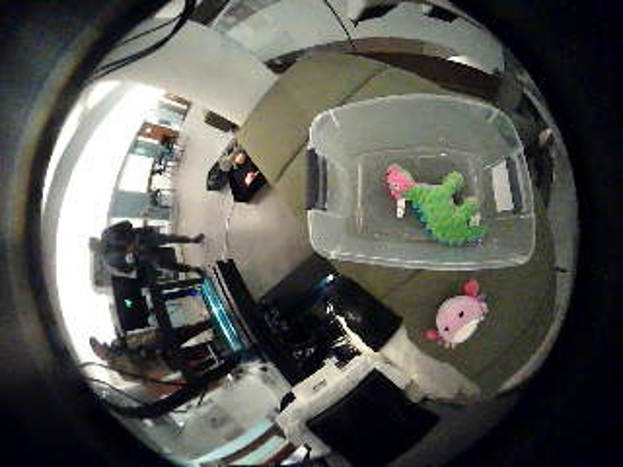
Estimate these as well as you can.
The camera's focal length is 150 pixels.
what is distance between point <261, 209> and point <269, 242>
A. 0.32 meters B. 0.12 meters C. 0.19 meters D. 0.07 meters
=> A. 0.32 meters
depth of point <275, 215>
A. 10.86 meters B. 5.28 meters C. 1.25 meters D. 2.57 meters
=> C. 1.25 meters
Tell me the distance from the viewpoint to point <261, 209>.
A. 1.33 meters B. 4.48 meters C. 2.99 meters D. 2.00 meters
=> A. 1.33 meters
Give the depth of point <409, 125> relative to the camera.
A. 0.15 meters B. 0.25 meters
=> B. 0.25 meters
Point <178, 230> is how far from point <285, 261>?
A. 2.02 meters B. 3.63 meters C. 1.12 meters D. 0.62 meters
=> B. 3.63 meters
